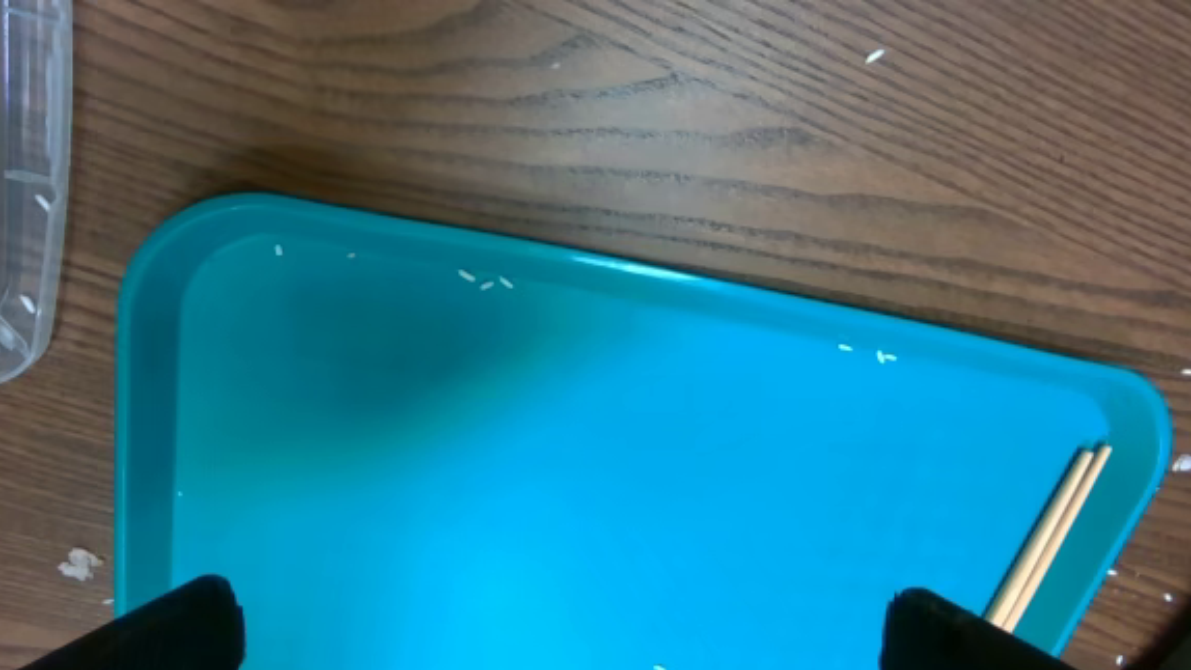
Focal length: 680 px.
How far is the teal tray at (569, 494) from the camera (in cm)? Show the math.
Real span ≈ 41.7 cm
Opposite edges: (119, 468), (1157, 482)
Span in pixels = √((1157 - 119)² + (482 - 468)²) = 1038 px
Depth = focal length × real span / span in pixels = 680 × 41.7 / 1038 = 27.3 cm
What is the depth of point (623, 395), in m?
0.261
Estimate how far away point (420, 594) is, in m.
0.283
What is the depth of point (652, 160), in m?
0.232
